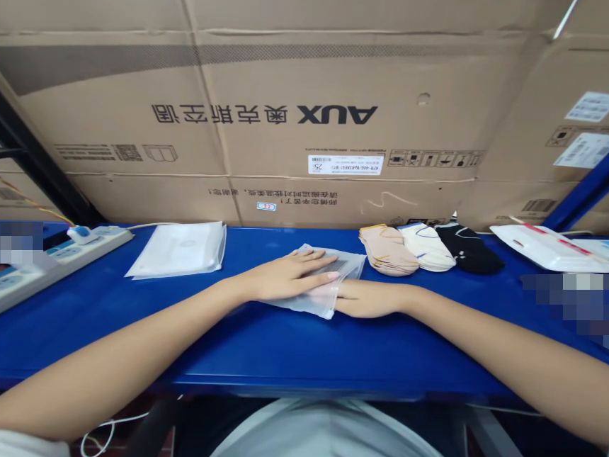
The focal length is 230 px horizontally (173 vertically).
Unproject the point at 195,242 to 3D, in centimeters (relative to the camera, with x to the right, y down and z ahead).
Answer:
(-23.1, 3.8, 49.6)

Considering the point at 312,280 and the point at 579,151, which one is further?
the point at 579,151

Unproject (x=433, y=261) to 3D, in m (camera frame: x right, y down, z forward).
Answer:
(0.240, 0.080, 0.411)

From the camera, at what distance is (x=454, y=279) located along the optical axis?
423mm

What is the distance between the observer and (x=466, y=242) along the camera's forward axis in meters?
0.482

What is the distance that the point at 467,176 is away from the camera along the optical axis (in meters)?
0.450

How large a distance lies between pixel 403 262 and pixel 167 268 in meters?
0.434

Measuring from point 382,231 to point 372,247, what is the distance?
3.04 inches

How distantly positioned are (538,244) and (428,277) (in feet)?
0.809

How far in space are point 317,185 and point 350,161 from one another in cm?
9.2

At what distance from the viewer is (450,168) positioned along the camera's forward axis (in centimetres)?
43.6

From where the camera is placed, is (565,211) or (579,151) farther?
(565,211)

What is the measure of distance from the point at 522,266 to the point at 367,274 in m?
0.293

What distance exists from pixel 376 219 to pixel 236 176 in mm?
347

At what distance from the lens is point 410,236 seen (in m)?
0.503

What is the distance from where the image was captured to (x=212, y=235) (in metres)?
0.523

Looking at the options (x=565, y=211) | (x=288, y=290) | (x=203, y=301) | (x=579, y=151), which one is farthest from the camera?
(x=565, y=211)

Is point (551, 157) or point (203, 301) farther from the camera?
point (551, 157)

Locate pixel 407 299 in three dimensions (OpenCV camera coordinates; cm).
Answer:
(12.7, 11.5, 27.5)

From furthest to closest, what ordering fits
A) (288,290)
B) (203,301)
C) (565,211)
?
(565,211), (288,290), (203,301)

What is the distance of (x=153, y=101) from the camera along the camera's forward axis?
1.297 feet

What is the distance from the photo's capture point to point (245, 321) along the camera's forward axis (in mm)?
336

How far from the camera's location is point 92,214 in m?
0.607
